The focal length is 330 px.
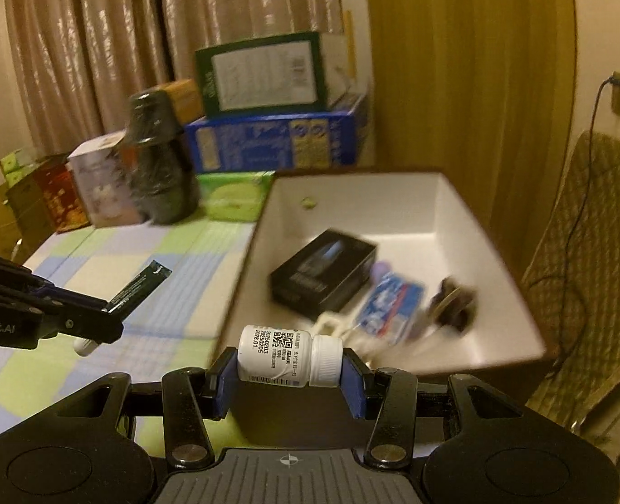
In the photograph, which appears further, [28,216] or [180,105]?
[28,216]

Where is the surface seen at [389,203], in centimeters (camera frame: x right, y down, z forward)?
(11.9, -7.3, 49.9)

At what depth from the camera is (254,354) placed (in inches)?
5.16

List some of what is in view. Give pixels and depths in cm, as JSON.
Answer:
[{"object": "tube", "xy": [140, 286], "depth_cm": 20.3}, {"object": "open brown box", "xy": [448, 196], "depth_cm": 44.0}, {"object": "blue-and-white packet", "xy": [388, 305], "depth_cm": 34.8}, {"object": "white pill bottle", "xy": [290, 362], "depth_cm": 13.0}, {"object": "black carton", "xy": [323, 270], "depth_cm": 40.1}]

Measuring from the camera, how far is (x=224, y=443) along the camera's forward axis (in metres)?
0.271

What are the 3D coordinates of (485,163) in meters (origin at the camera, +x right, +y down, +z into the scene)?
(0.409, -0.209, 0.699)

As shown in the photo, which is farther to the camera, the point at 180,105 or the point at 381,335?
the point at 180,105

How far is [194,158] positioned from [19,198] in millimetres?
1037

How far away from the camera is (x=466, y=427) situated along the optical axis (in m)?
0.062

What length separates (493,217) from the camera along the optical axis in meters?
0.775

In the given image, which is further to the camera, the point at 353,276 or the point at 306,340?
the point at 353,276

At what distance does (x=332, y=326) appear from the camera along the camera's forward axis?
354 mm

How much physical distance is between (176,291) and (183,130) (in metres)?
0.285

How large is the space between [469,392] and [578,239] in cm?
71.3

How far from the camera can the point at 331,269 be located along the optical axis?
40.2cm

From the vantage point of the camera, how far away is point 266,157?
528 millimetres

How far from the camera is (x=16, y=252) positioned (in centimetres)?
97.5

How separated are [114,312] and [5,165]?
5.409ft
